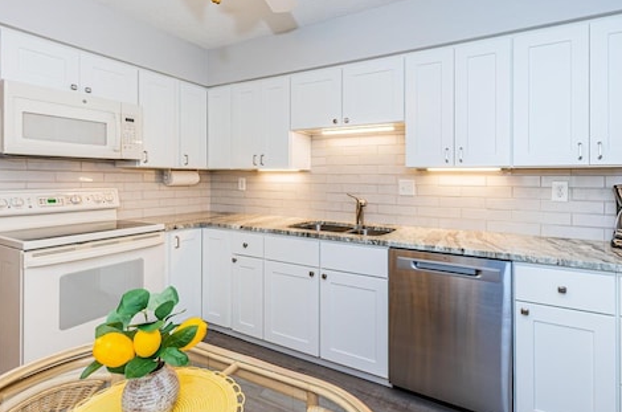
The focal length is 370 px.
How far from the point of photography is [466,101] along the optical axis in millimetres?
2232

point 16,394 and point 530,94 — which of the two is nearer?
point 16,394

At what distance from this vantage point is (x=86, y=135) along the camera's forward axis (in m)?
2.54

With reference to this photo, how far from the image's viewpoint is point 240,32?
3.02 m

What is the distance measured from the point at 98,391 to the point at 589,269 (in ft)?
6.60

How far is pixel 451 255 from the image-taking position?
1.94 meters

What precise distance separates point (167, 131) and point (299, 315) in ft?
6.21

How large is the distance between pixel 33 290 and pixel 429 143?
96.4 inches

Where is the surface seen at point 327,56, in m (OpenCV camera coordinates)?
(0.13, -1.12, 2.73)

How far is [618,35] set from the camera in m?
1.82

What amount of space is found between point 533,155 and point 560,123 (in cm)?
21

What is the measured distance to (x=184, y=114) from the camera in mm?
3300

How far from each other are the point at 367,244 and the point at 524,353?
39.2 inches

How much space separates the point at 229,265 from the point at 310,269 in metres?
0.78

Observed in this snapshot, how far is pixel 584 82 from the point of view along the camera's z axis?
1902 millimetres

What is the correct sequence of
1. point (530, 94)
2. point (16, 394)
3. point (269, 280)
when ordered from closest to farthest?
point (16, 394), point (530, 94), point (269, 280)

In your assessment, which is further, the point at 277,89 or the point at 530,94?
the point at 277,89

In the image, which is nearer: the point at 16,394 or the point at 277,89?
the point at 16,394

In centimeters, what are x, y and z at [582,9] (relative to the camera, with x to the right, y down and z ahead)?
(145, -104, 187)

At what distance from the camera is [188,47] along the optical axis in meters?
3.29

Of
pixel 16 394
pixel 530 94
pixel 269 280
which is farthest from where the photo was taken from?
pixel 269 280

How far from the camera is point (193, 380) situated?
107 cm

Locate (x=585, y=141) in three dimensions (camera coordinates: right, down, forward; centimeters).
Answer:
(148, -35, 191)
